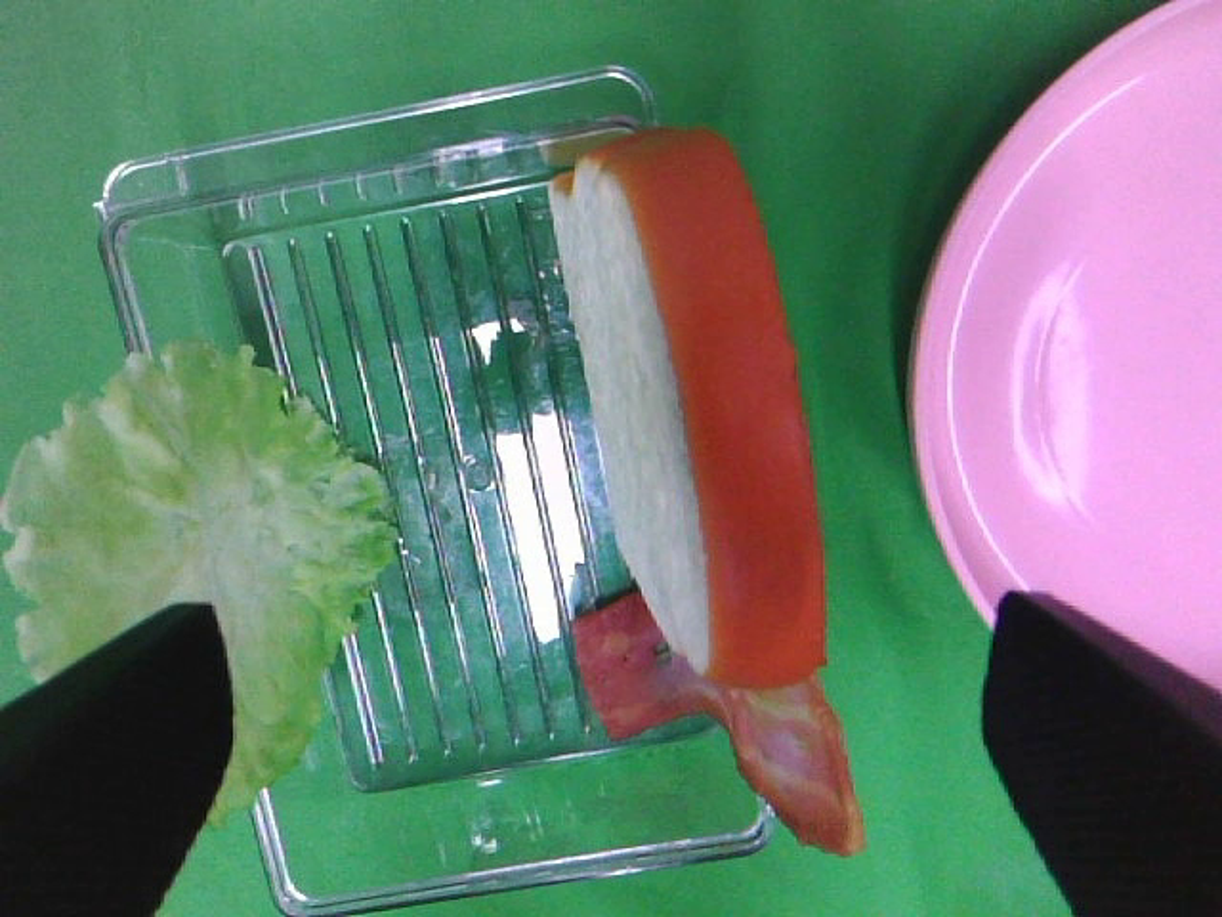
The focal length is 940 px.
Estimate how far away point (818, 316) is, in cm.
27.0
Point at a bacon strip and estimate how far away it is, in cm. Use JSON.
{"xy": [787, 736], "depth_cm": 20.5}
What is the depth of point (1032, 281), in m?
0.26
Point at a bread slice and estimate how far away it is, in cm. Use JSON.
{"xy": [673, 285], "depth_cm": 13.7}
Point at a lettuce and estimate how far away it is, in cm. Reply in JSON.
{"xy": [197, 486], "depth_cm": 23.4}
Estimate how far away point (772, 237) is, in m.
0.27
